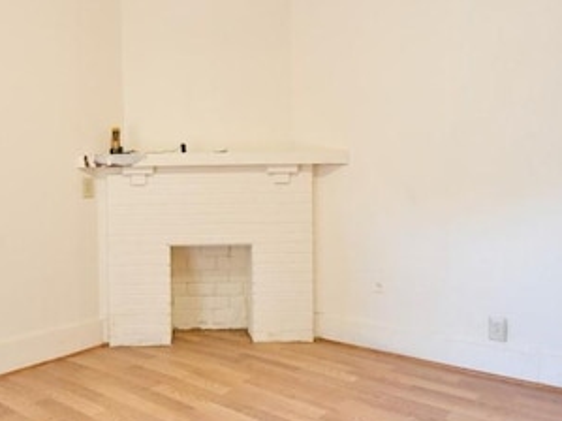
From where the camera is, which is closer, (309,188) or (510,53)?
(510,53)

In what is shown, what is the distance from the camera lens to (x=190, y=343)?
3.41 metres

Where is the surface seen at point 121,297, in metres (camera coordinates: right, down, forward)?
(-1.13, 0.60, 3.30)

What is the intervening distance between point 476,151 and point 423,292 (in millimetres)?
906

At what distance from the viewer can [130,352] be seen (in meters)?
3.18

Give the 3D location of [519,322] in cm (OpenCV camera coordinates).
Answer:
(126, 60, 297)

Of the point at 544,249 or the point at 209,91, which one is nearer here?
the point at 544,249

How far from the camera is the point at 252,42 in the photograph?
3.57 meters

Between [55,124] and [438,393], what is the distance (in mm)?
2732

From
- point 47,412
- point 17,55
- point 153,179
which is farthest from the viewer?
point 153,179

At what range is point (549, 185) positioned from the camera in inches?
112

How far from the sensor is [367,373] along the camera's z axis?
3003mm

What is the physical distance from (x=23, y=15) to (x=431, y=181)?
8.90ft

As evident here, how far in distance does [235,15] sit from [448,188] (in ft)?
6.20

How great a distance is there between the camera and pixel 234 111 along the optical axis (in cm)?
359

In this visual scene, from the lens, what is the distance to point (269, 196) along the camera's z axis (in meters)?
3.46

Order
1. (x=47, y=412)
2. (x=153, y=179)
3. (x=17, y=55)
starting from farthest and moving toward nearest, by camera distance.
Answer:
(x=153, y=179)
(x=17, y=55)
(x=47, y=412)

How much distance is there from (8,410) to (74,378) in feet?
1.46

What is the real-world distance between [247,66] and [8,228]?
1998 mm

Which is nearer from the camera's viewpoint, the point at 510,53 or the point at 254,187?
the point at 510,53

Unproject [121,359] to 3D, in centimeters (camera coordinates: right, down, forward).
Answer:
(-104, 95, 304)

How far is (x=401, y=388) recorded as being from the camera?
2818 mm

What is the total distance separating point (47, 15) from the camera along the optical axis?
289 cm
